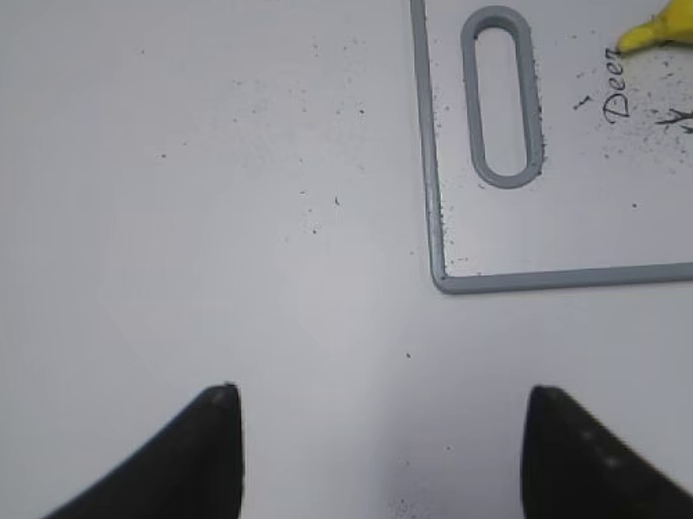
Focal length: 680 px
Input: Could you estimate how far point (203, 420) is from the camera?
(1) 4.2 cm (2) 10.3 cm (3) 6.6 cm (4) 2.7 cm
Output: (2)
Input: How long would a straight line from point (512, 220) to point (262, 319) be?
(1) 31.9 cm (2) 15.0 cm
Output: (2)
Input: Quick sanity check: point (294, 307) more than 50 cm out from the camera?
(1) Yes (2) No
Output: (2)
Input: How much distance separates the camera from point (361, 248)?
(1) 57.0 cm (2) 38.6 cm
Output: (2)
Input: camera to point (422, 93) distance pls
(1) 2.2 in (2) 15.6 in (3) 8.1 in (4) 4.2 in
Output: (2)
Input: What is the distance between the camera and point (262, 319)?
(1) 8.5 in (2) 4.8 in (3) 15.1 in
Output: (3)
